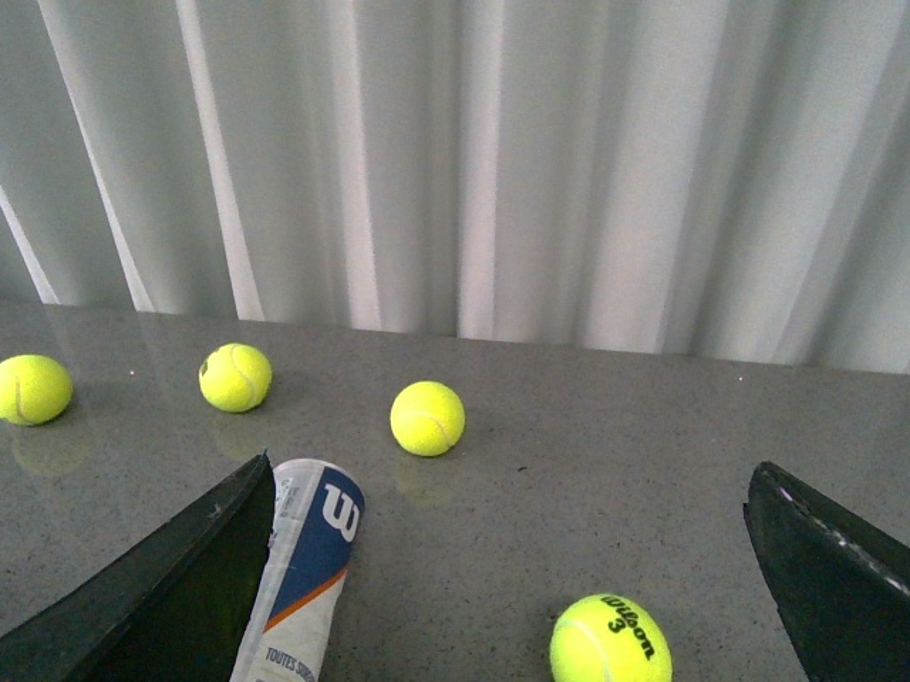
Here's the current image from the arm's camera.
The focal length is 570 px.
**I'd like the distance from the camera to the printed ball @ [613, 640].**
About 30.8 centimeters from the camera.

